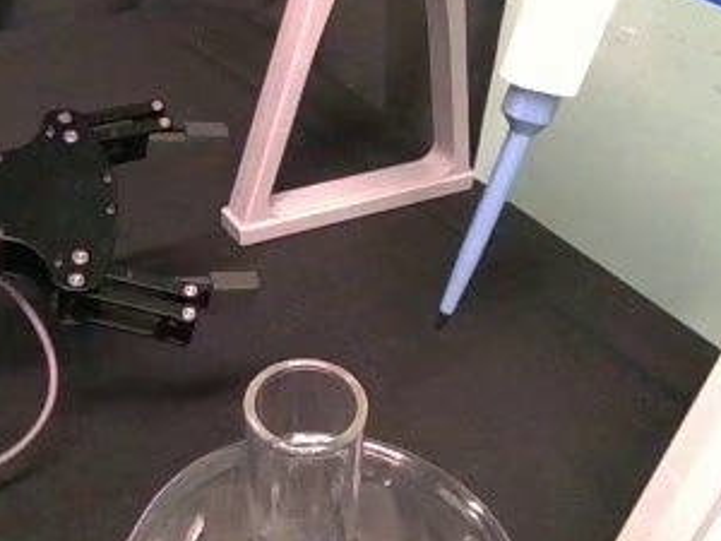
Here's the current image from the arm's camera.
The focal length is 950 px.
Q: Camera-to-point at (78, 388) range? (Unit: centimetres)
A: The camera sees the point at (78, 388) at a depth of 42 cm.
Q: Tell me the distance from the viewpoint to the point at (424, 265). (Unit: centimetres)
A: From the lens, the point at (424, 265) is about 54 cm away.
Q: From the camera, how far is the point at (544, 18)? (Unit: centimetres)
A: In this image, the depth of the point at (544, 18) is roughly 33 cm.
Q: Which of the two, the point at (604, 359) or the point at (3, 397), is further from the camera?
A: In this photo, of the point at (604, 359) and the point at (3, 397), the more distant one is the point at (604, 359).
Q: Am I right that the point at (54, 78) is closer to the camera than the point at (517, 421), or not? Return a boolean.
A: false
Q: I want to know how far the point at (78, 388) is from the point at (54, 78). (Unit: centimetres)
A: The point at (78, 388) and the point at (54, 78) sit about 34 cm from each other.
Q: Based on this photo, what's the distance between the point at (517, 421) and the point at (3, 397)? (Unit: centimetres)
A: In the real scene, the point at (517, 421) and the point at (3, 397) are separated by 23 cm, point to point.
